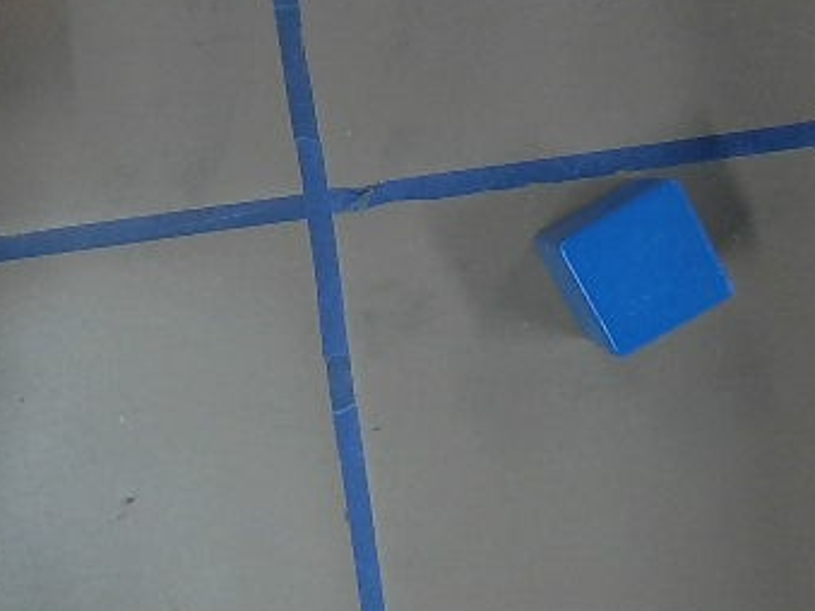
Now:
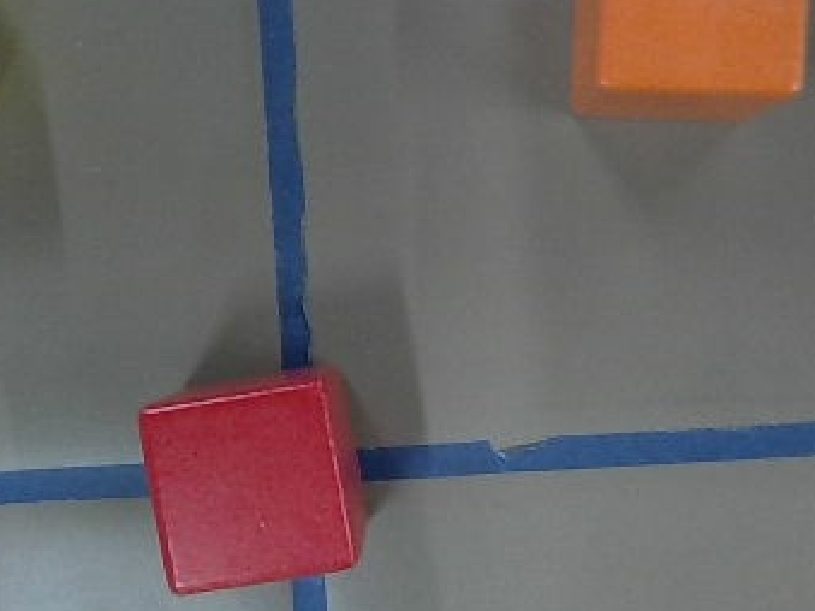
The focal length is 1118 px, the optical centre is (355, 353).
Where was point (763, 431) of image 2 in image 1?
[36, 236]
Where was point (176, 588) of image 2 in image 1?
out of view
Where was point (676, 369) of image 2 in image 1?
out of view
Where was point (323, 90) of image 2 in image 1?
out of view
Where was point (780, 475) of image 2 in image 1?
[53, 267]
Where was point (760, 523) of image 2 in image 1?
[43, 303]
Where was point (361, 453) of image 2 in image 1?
out of view
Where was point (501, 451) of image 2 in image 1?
out of view
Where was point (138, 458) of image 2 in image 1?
out of view
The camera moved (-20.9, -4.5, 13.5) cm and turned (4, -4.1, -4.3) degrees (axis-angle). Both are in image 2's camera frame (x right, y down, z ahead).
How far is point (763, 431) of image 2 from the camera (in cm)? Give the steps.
Match in image 1: (36, 236)
Lens distortion: small
Without the rotation = (36, 236) rotated by (-4, 4.1, 4.3) degrees = (129, 296)
Parallax in x = 129 - 763 = -634 px
Pixels from centre = 129 - 355 = -226 px
Depth = (focal length × move right - pixels from centre × move ahead) / parallax = (1118 × (-20.9) - (-226) × 13.5) / (-634) = (-23366.2 - (-3051)) / (-634) = -20315.2 / (-634) = 32.0 cm
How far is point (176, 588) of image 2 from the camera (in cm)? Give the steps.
Match in image 1: out of view, so can't triangulate
Estimated depth ≈ 28.1 cm
